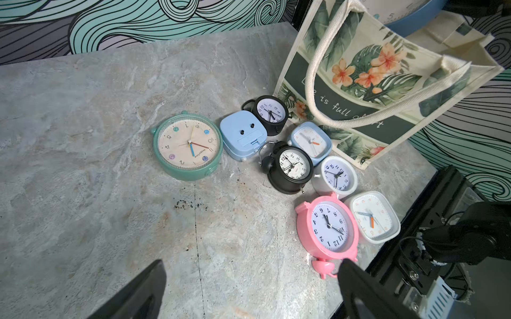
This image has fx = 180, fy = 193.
Is the gripper's horizontal pixel coordinate smaller or larger than the blue-rimmed alarm clock at (x=307, y=137)'s, when x is measured from the left edge of the camera image?
a. smaller b. larger
a

After the handle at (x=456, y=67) and the big teal alarm clock at (x=187, y=140) trade places, the big teal alarm clock at (x=187, y=140) ends up on which side of where it started in the image, right or left?
a. left b. right
b

In a horizontally flipped copy of this photo, which side of the handle would the blue-rimmed alarm clock at (x=307, y=137) be on: right or left?
a. left b. right
b

In a re-render with exponential distance fog, which would show stronger contrast, the handle or the blue-rimmed alarm clock at (x=307, y=137)?
a. the blue-rimmed alarm clock b. the handle
b

Under the rule 'ignore the handle unless it is the farther of it and the blue-rimmed alarm clock at (x=307, y=137) from the lens', is the handle ignored?
a. no b. yes
b

In OpenGL-style texture coordinates with v = 0 at the bottom of the image, which has the smaller v, the handle or the blue-rimmed alarm clock at (x=307, y=137)?
a. the blue-rimmed alarm clock b. the handle
a

